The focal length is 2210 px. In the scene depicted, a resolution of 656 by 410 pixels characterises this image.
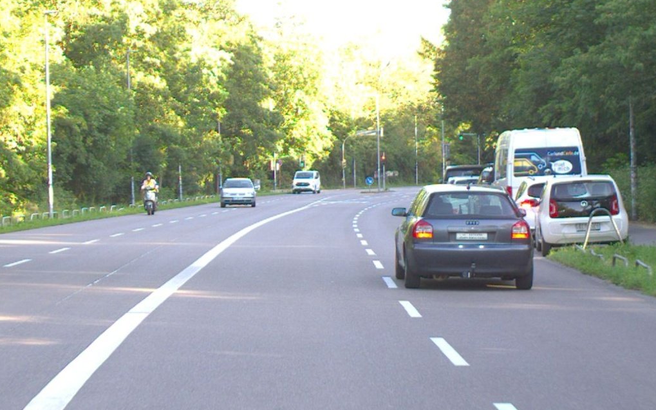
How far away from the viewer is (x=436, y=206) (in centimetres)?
2816

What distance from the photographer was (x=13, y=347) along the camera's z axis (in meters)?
18.8

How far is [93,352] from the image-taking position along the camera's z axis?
722 inches

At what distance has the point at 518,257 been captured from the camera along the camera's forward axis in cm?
2810

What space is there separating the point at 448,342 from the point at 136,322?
3507 mm

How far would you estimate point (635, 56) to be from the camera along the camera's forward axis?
2039 inches

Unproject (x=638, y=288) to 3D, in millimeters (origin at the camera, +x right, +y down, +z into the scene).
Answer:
(4159, 1105, 29678)

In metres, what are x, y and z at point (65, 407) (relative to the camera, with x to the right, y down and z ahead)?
(-1.69, 1.29, 14.20)

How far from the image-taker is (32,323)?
21.5m

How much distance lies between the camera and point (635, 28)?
56441 mm

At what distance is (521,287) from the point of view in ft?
97.3

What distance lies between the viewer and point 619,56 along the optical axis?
52.2 metres

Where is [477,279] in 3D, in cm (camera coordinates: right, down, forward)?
(192, 95, 2847)
